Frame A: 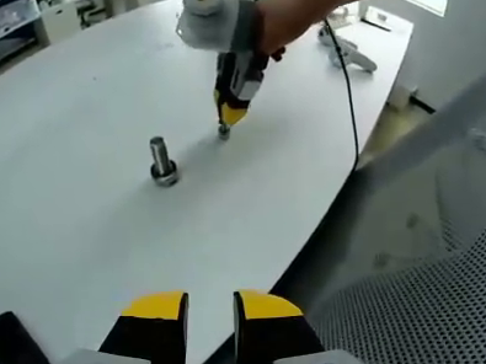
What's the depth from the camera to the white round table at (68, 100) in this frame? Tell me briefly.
18.6 inches or so.

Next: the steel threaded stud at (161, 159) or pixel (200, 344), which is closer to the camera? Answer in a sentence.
Pixel (200, 344) is closer.

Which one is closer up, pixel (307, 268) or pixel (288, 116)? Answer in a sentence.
That would be pixel (307, 268).

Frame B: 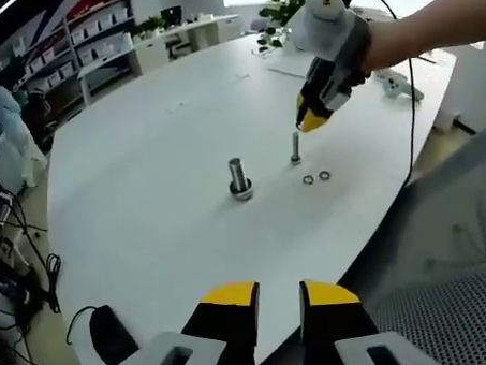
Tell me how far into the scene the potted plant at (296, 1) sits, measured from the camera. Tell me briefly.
Roughly 29.5 inches.

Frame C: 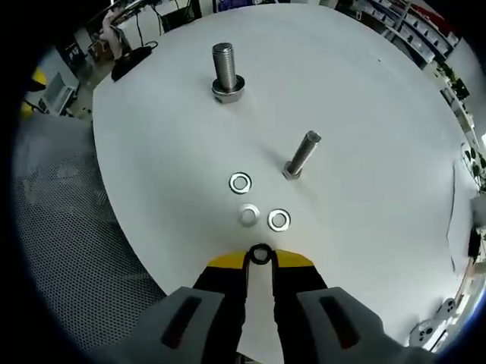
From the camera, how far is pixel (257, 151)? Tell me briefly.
Close to 5.8 inches.

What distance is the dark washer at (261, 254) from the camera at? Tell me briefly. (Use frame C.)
Approximately 4.8 inches.

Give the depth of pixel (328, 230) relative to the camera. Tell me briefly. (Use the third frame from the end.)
12.5 inches.

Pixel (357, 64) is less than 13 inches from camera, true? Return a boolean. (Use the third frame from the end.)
false

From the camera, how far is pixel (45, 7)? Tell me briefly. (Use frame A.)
79.0 inches, roughly.

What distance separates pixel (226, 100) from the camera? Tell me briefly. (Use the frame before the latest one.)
23.8 inches from the camera.

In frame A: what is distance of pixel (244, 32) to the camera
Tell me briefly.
About 9.5 inches.

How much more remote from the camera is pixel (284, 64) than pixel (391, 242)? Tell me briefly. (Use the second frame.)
Something like 19.7 inches.

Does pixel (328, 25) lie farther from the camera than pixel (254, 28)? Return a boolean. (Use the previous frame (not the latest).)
false

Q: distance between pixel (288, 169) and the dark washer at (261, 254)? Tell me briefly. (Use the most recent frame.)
3.0 inches or so.

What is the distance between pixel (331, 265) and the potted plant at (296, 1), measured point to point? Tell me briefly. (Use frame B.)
About 40.9 inches, straight-line.

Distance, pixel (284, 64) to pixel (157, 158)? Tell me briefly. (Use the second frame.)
approx 23.3 inches

